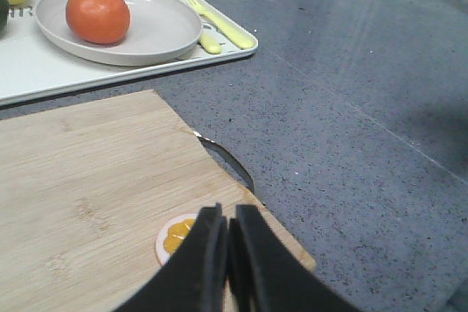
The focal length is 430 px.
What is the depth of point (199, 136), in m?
0.40
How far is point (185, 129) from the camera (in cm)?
39.4
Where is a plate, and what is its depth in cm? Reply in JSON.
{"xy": [166, 28], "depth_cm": 58.1}
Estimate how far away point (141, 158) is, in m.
0.35
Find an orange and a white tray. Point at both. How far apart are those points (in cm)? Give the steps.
Orange: at (98, 13), depth ≈ 47.1 cm
White tray: at (18, 67), depth ≈ 44.6 cm
Gap in the image plane ≈ 9.7 cm
Depth gap = 47.1 − 44.6 = 2.5 cm
Straight-line distance = √(gap in the image plane² + depth gap²) = √(9.7² + 2.5²) = 10.0 cm
